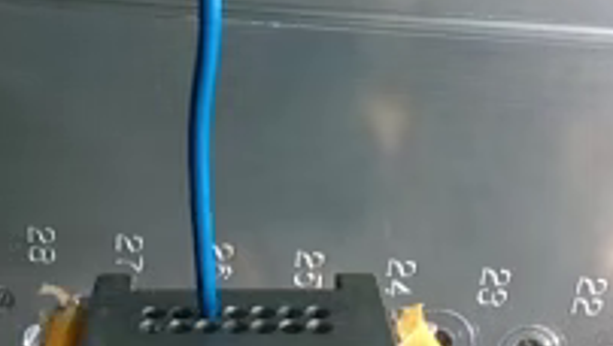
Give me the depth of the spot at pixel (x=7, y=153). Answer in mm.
Maybe 192 mm.
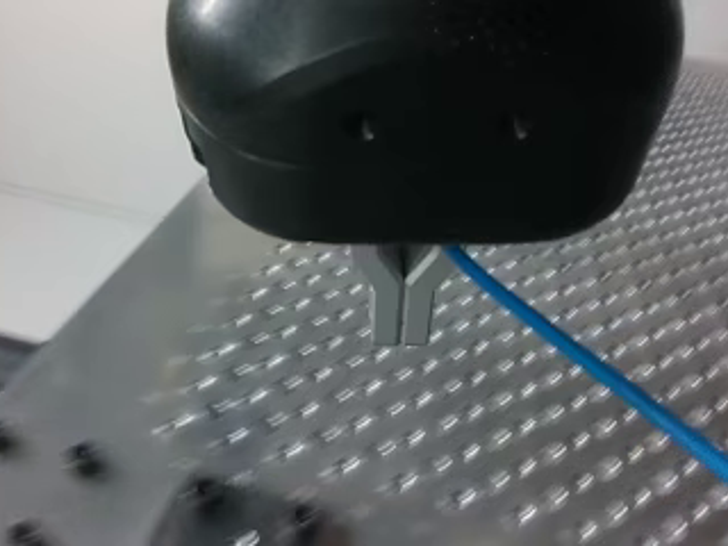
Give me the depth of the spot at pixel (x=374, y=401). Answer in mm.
Maybe 257 mm.
